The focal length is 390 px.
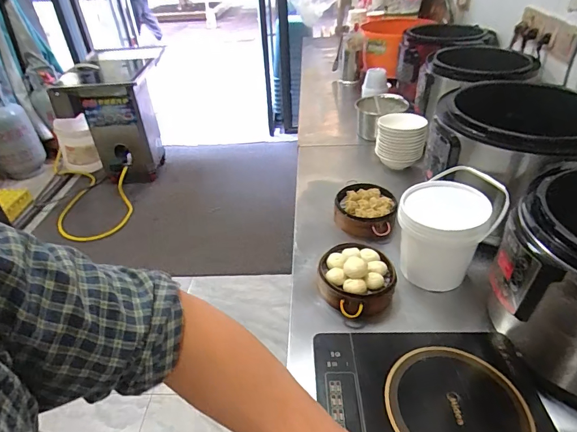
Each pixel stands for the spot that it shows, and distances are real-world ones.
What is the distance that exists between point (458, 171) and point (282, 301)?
1.270 meters

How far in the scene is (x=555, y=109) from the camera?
3.531ft

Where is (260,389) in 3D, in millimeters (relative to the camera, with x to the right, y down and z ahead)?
(-26, 159, 355)

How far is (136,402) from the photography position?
1.416m

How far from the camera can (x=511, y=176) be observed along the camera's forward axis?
2.804 ft

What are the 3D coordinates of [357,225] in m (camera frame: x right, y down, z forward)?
(0.183, 0.025, 1.033)

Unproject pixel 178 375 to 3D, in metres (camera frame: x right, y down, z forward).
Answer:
(-0.103, 0.149, 0.362)

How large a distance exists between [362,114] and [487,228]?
85.9 centimetres

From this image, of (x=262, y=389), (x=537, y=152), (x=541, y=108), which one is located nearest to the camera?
(x=262, y=389)

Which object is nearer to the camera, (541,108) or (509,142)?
(509,142)

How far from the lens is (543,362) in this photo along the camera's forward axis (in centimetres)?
67.3

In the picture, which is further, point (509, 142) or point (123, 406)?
point (123, 406)

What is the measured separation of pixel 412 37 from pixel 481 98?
0.883 meters

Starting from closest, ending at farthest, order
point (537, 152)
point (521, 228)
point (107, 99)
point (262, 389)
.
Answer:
point (262, 389), point (521, 228), point (537, 152), point (107, 99)

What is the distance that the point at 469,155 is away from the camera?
3.028 ft

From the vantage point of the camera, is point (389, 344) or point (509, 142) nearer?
point (389, 344)

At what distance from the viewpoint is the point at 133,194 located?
9.007 feet

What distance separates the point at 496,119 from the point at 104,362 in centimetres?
118.0

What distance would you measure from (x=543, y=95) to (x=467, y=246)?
58.5 cm

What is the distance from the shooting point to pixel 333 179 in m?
1.618

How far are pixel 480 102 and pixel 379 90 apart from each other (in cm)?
70.4

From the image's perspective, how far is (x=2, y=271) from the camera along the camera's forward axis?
243mm

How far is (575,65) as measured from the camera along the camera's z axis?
1.159 meters
